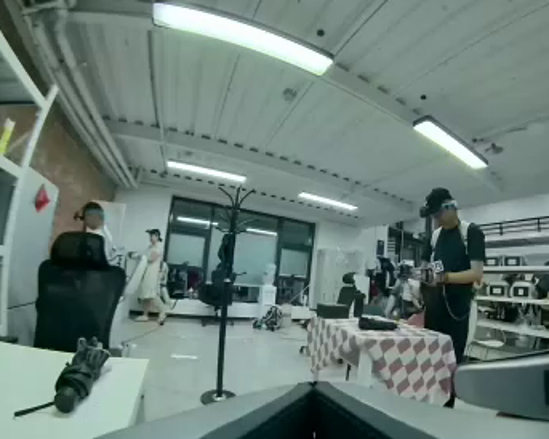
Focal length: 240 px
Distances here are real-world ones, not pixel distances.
distance from the spot at pixel (311,212) to the spot at pixel (141,346) is roughly 413 centimeters
The spot at pixel (311,212) has a depth from the camera of 541 centimeters.
Measured from the camera, the farther of the spot at pixel (319,103) and the spot at pixel (140,308) is the spot at pixel (140,308).
